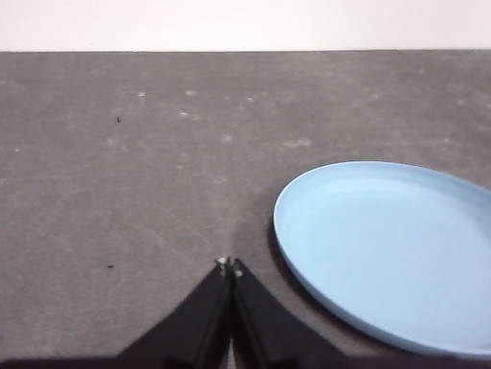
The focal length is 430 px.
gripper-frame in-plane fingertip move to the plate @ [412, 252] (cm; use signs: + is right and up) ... 13.8, -9.0
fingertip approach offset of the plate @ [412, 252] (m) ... 0.176
